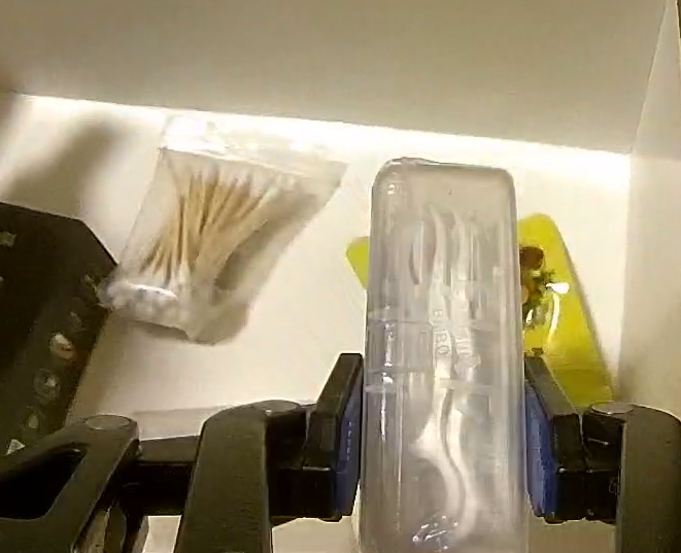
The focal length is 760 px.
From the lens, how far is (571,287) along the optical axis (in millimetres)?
266

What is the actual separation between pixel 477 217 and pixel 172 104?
9.59 inches

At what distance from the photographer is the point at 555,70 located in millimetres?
272

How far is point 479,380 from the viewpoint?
128 mm

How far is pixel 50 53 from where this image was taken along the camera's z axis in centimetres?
33.9

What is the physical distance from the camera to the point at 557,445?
0.100 metres

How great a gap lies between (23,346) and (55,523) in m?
0.203

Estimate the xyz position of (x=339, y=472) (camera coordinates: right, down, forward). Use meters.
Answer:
(-0.001, 0.026, 0.100)

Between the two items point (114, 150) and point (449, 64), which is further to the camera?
point (114, 150)

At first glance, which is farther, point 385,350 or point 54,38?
point 54,38

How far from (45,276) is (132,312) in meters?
0.036

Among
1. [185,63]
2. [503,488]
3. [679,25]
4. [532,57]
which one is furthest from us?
[185,63]

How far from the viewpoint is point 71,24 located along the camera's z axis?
0.318 m

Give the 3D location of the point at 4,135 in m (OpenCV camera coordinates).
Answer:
(-0.173, -0.067, 0.365)

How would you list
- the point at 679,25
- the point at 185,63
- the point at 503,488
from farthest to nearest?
the point at 185,63, the point at 679,25, the point at 503,488

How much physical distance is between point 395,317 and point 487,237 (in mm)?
23

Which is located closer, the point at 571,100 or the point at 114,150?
the point at 571,100

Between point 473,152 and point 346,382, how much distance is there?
21.3 centimetres

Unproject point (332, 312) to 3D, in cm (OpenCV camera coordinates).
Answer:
(-0.3, 1.4, 29.4)

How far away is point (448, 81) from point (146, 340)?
156 mm

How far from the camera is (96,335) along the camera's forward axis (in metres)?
0.295

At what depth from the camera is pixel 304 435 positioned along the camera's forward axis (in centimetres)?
10.3

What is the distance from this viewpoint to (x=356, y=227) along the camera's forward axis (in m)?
0.309
